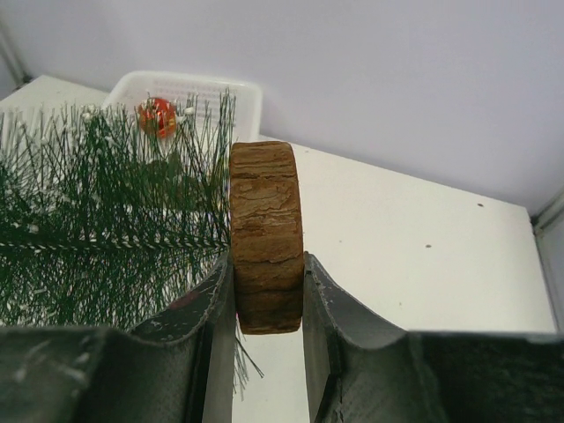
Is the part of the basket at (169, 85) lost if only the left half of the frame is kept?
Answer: no
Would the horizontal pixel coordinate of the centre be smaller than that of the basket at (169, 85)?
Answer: no
